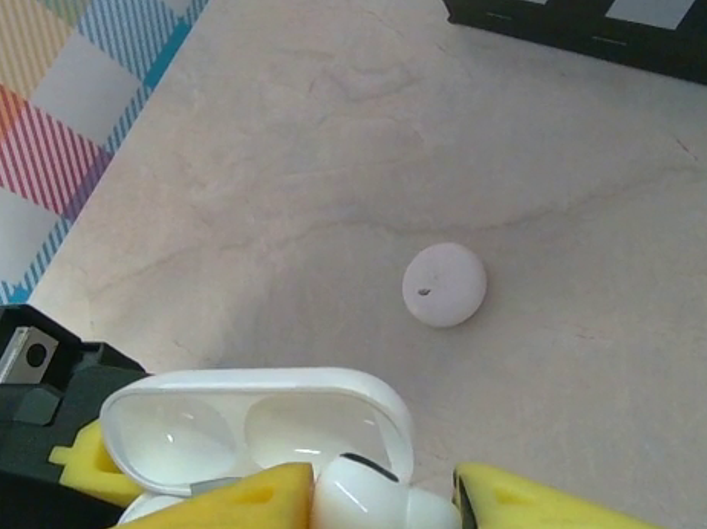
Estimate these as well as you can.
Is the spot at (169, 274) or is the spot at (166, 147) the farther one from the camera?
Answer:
spot at (166, 147)
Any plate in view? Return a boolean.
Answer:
False
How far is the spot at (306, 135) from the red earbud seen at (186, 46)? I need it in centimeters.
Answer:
Not visible.
